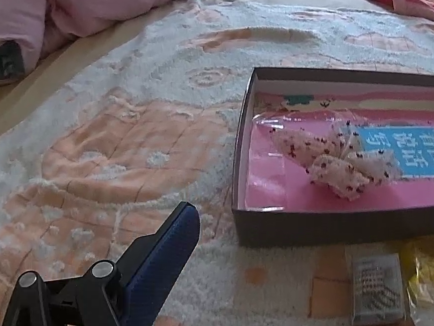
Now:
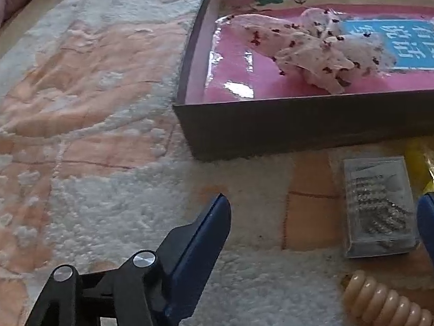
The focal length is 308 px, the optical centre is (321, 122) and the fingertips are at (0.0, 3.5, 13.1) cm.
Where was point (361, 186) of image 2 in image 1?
[365, 276]
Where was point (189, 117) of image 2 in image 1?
[242, 218]
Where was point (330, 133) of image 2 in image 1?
[347, 235]
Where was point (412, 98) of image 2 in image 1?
[410, 213]
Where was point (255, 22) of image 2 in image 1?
[290, 135]
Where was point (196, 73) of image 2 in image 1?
[242, 176]
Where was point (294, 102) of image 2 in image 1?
[324, 215]
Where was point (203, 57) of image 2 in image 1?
[245, 158]
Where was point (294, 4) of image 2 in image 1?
[319, 106]
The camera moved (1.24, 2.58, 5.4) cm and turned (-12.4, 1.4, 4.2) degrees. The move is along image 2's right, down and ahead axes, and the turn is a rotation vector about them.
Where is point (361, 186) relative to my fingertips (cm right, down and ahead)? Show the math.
Match in image 1: (365, 276)
Lens distortion: too large to triangulate
Estimated depth ≈ 12.9 cm
Right of the camera = (x − centre x) × depth ÷ focal length = (361 − 321) × 12.9 ÷ 308 = 1.7 cm
Down from the camera = (y − centre y) × depth ÷ focal length = (186 − 122) × 12.9 ÷ 308 = 2.7 cm
Offset = (right, down, depth) − fingertips = (1.7, 2.7, 12.9) − (0.0, 3.5, 13.1) = (1.7, -0.8, -0.2) cm
Between the fingers? yes
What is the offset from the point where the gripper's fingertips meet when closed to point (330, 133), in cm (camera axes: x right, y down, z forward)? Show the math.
Match in image 1: (347, 235)
Lens distortion: too large to triangulate
Estimated depth ≈ 16.1 cm
Right of the camera = (x − centre x) × depth ÷ focal length = (330 − 321) × 16.1 ÷ 308 = 0.5 cm
Down from the camera = (y − centre y) × depth ÷ focal length = (133 − 122) × 16.1 ÷ 308 = 0.6 cm
Offset = (right, down, depth) − fingertips = (0.5, 0.6, 16.1) − (0.0, 3.5, 13.1) = (0.5, -2.9, 3.0) cm
Between the fingers? no
